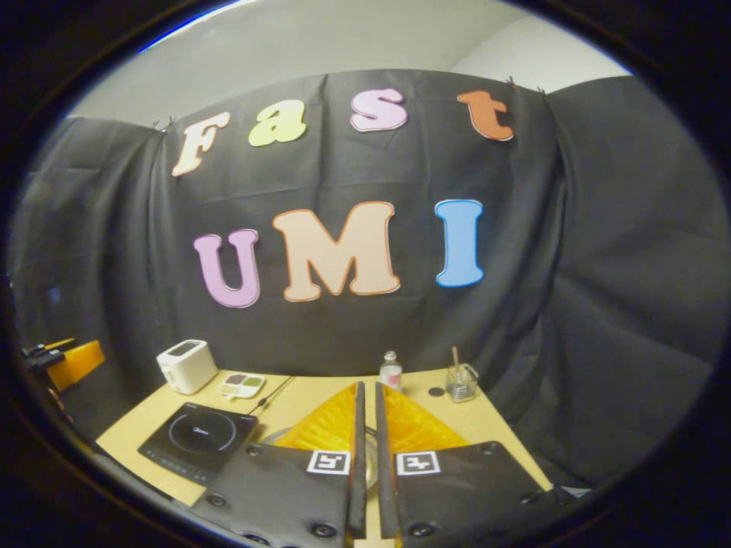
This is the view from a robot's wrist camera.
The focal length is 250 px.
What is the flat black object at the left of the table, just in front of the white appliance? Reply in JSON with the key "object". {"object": "induction cooktop"}
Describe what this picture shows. A fisheye view past a gripper's two jaws shows a light wooden table with a black cooktop, a white appliance and a few small items, in front of a black curtain with colourful letters spelling "Fast UMI".
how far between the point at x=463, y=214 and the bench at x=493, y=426 Looks like 0.738 m.
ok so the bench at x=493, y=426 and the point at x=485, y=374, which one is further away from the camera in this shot The point at x=485, y=374 is farther.
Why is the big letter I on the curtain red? It's blue, not red.
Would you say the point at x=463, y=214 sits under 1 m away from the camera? yes
